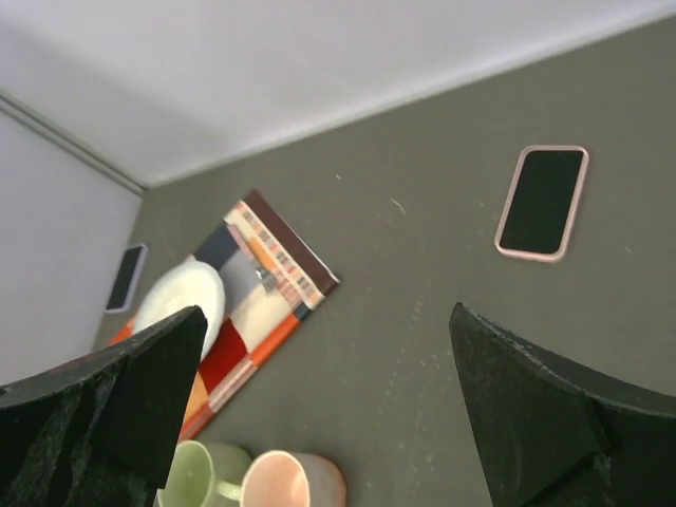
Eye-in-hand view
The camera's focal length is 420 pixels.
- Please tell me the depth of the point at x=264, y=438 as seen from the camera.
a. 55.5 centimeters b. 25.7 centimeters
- a. 55.5 centimeters
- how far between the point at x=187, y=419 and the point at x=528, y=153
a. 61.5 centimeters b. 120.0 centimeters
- a. 61.5 centimeters
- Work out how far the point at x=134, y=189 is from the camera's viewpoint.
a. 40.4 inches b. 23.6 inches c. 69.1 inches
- a. 40.4 inches
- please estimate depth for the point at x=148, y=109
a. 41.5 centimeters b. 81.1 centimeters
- b. 81.1 centimeters
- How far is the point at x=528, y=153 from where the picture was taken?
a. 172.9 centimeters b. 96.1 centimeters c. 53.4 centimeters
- c. 53.4 centimeters
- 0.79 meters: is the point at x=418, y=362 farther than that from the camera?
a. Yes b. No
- b. No
